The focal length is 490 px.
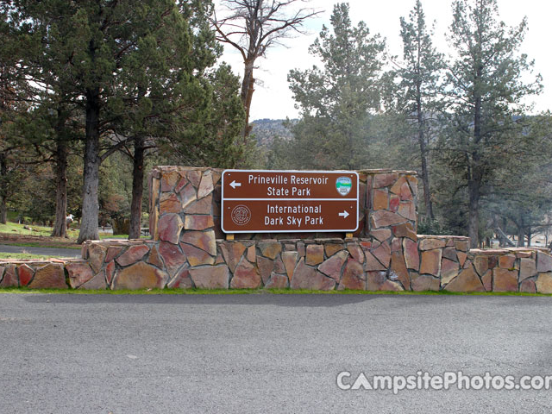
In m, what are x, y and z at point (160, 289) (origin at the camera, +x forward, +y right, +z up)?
(8.22, -1.92, -1.37)

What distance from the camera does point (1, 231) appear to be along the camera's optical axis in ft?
84.5

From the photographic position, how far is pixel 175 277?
8.34 m

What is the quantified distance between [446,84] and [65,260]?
1066 inches

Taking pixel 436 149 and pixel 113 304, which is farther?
pixel 436 149

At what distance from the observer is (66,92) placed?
56.4ft

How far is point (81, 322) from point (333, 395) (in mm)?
3443

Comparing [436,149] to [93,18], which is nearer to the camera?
[93,18]

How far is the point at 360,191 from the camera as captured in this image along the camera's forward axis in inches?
365

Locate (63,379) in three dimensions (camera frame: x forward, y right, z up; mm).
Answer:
(4135, -1786, -1453)

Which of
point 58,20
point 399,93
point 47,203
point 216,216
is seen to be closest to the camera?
point 216,216

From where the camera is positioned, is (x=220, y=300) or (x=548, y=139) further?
(x=548, y=139)

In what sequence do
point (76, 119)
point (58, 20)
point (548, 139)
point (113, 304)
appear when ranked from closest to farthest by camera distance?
point (113, 304) < point (58, 20) < point (76, 119) < point (548, 139)

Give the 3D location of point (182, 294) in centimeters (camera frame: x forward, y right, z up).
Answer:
(795, -151, -141)

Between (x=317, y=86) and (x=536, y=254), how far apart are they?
22.9 metres

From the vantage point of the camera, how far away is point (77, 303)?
699 centimetres

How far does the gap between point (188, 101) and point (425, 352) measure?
13.2 metres

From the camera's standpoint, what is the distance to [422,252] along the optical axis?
9.02 metres

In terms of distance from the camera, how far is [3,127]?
72.5 feet

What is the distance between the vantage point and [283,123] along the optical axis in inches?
1222

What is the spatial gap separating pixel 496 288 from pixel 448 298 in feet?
4.72

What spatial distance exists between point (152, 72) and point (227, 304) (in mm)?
11506

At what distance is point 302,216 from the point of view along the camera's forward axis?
8.83 meters
